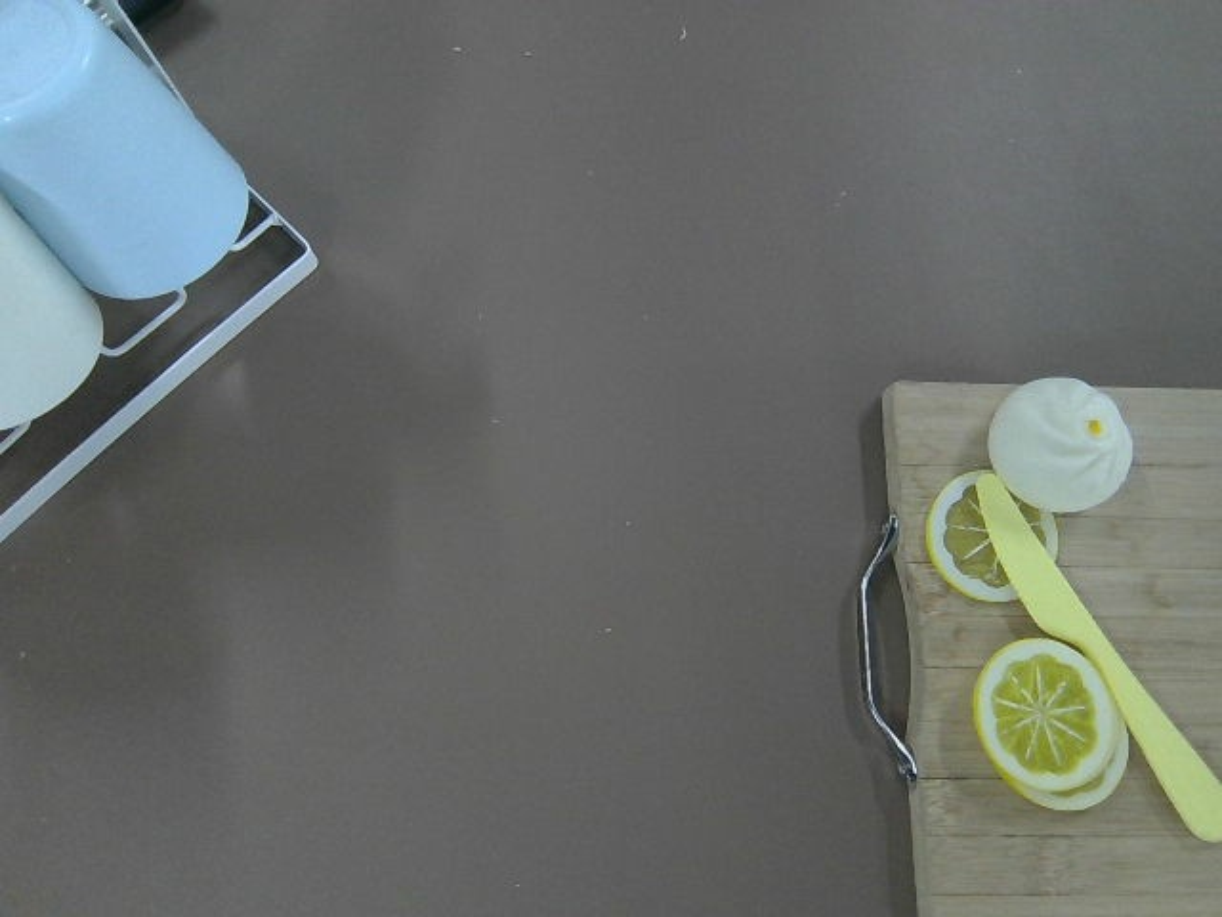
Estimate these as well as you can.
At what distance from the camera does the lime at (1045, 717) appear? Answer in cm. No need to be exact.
36
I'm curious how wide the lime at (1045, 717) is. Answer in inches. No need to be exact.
2
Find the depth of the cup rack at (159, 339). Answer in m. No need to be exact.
0.41
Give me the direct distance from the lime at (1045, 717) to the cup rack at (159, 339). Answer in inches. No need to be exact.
17
